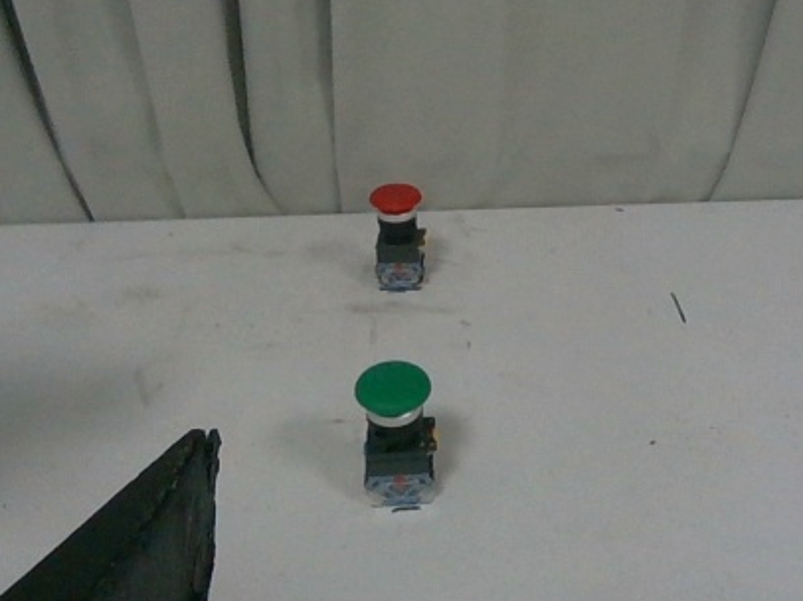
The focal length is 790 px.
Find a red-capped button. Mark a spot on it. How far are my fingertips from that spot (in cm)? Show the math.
Where the fingertips would meet: pixel (504, 433), depth ≈ 10.0 cm
Red-capped button: pixel (390, 198), depth ≈ 57.7 cm
Forward = object depth − fingertip depth = 57.7 − 10.0 = 47.7 cm
Right of the fingertips ≈ -4.6 cm
Down from the fingertips ≈ -6.5 cm
Total distance = √(forward² + right² + down²) = √(47.7² + (-4.6)² + (-6.5)²) = 48.4 cm
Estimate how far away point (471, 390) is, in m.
0.51
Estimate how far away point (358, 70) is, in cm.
61.7
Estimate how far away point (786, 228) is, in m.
0.67
